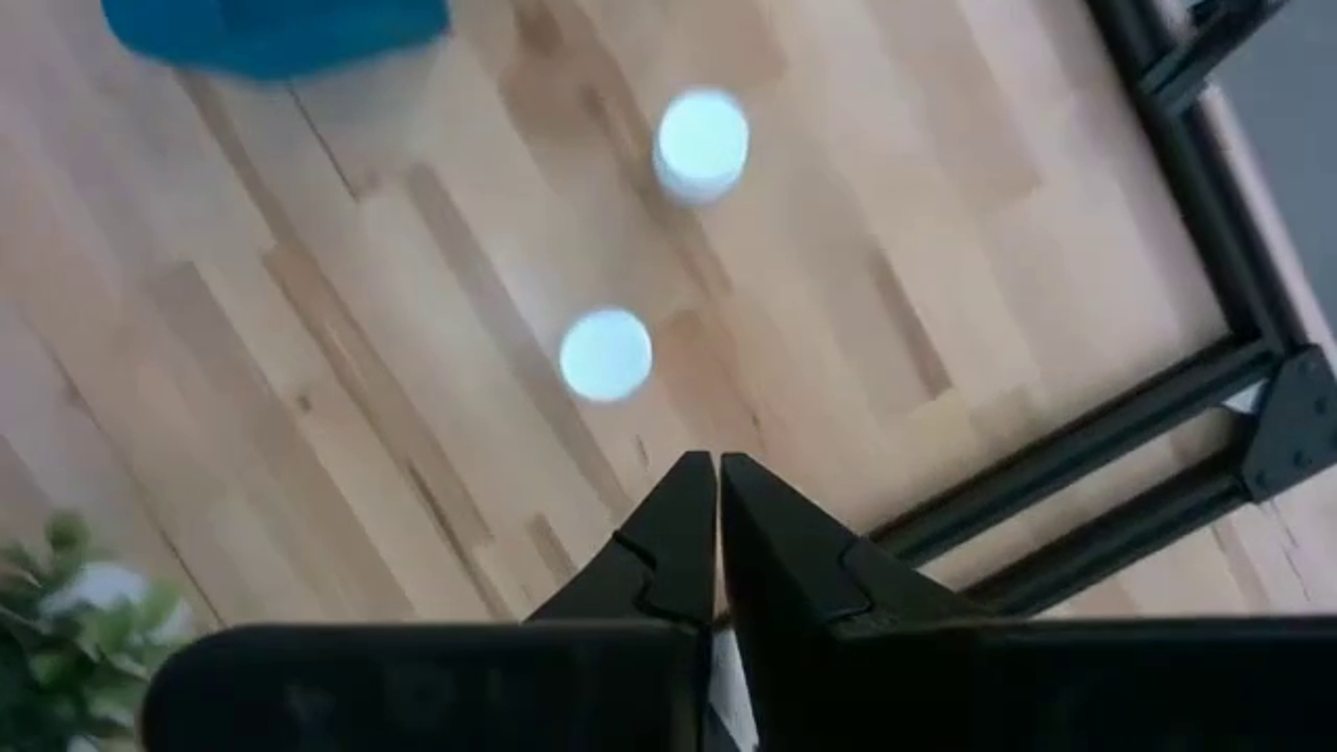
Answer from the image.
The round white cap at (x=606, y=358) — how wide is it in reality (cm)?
3.6cm
